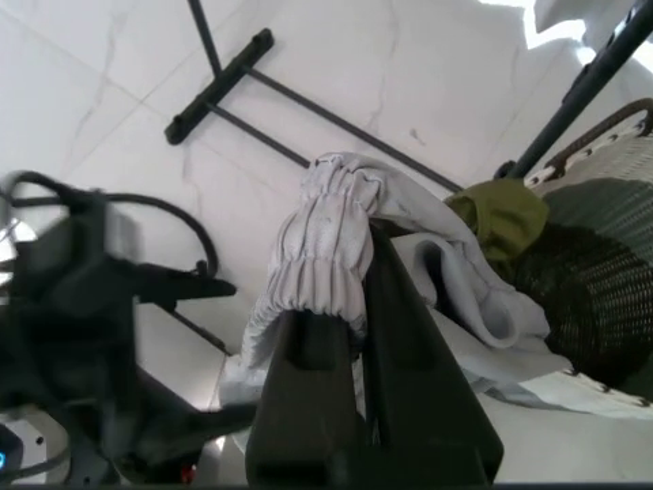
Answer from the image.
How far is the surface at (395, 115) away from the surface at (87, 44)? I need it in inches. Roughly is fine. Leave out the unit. 35
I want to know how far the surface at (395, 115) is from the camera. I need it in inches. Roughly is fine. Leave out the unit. 44
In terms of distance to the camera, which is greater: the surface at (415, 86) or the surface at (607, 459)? surface at (415, 86)
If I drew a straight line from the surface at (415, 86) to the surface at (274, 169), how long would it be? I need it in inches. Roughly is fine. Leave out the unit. 17
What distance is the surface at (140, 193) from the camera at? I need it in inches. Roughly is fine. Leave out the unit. 41
